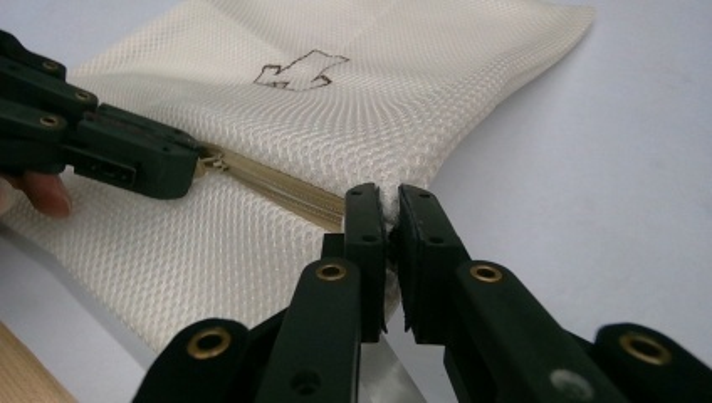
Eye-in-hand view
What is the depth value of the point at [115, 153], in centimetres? Around 12 cm
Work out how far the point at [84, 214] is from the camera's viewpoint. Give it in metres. Around 0.17 m
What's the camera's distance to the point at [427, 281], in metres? Around 0.08 m
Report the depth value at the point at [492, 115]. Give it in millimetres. Around 224 mm
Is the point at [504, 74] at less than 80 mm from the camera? No
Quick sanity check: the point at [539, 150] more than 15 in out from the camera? No
